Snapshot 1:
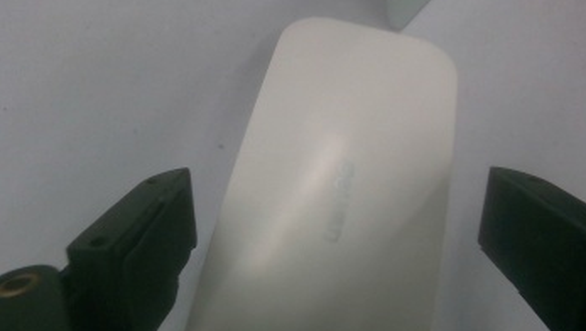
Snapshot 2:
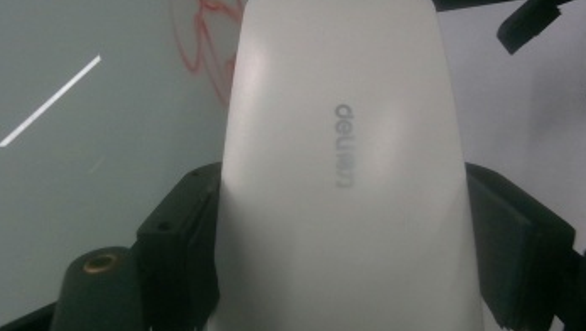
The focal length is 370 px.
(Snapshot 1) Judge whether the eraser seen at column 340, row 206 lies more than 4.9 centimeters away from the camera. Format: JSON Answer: {"result": true}
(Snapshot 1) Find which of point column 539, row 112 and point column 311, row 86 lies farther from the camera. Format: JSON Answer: {"result": "point column 539, row 112"}
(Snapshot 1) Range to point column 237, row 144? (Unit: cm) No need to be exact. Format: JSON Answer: {"result_cm": 14}
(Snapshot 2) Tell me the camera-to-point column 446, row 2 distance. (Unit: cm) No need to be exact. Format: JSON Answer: {"result_cm": 51}
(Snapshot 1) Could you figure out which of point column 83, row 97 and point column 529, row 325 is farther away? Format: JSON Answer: {"result": "point column 83, row 97"}
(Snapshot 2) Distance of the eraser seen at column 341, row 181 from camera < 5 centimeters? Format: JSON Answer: {"result": false}
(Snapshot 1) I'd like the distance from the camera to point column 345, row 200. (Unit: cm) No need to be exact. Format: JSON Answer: {"result_cm": 11}
